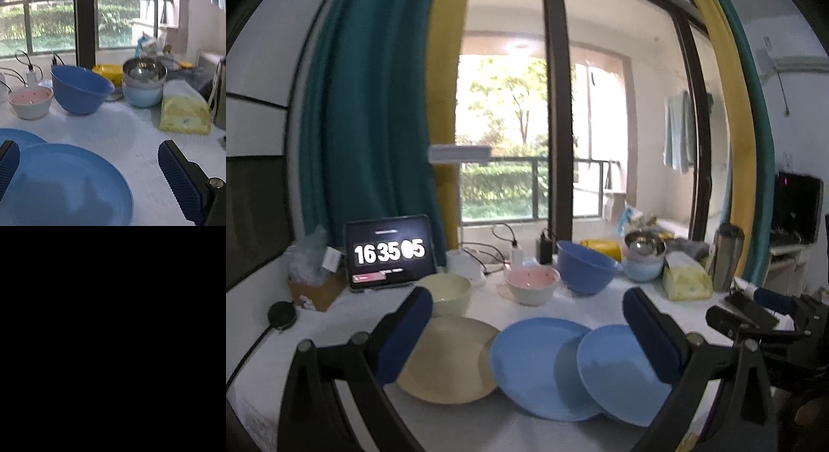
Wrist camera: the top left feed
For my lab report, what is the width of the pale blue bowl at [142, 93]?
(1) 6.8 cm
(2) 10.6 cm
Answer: 2
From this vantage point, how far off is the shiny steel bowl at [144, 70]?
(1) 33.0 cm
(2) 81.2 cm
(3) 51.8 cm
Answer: 3
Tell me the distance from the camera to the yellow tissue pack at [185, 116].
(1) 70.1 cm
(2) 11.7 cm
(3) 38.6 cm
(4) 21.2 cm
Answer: 3
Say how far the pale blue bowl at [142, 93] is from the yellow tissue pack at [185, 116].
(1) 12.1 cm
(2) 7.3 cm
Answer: 1
